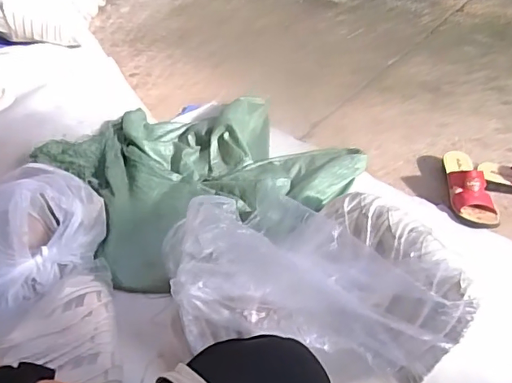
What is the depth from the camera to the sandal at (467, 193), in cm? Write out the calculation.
Edge pixels: (451, 151), (481, 226)
Real size parallel to the image plane ≈ 18.5 cm
Size in the image = √((481 − 451)² + (226 − 151)²) = 81 px
Focal length ≈ 490 px
Depth = focal length × real size ÷ size in the image = 490 × 18.5 ÷ 81 = 111.9 cm
